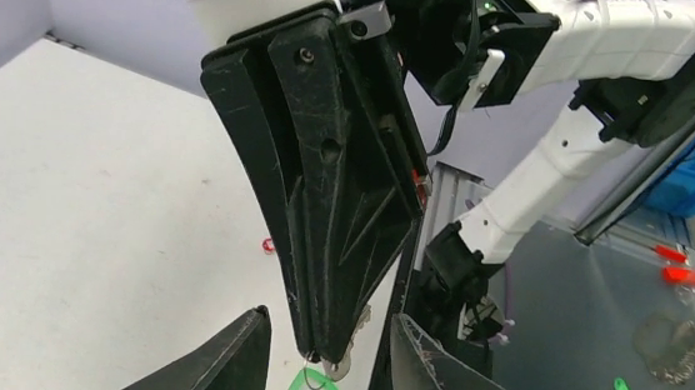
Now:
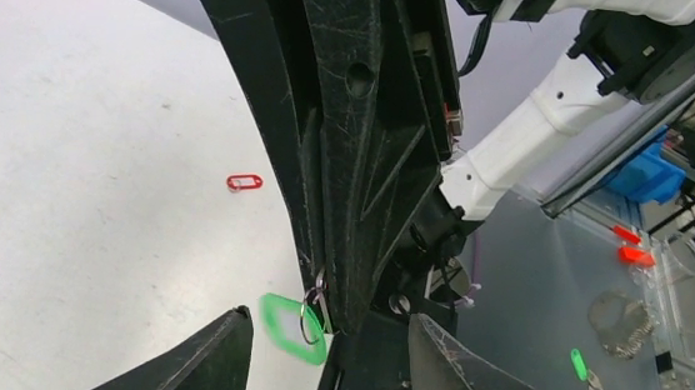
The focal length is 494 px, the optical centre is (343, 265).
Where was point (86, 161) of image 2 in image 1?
[139, 240]
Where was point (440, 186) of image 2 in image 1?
[459, 232]
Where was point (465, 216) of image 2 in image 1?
[484, 260]
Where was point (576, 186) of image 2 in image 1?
[609, 210]
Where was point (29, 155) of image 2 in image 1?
[91, 240]
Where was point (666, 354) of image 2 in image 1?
out of view
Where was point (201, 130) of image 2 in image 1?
[238, 200]
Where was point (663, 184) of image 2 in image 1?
out of view
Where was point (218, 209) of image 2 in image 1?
[256, 271]
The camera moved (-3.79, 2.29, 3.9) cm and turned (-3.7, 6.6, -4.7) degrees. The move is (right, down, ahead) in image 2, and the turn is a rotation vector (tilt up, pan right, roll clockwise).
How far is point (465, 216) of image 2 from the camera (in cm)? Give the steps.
Same point in image 1: (484, 260)
Lens distortion: small
Corrected for the turn = (484, 260) rotated by (3.7, -6.6, 4.7) degrees = (426, 238)
Parallax in x = 426 - 465 = -39 px
Pixels from centre = 426 - 343 = 83 px
Depth = (focal length * move right - pixels from centre * move ahead) / parallax = (494 * (-3.79) - 83 * 3.9) / (-39) = (-1872.26 - 323.7) / (-39) = -2195.96 / (-39) = 56.3 cm
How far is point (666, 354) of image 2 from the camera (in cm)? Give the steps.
Same point in image 1: out of view, so can't triangulate
Estimated depth: about 78.5 cm
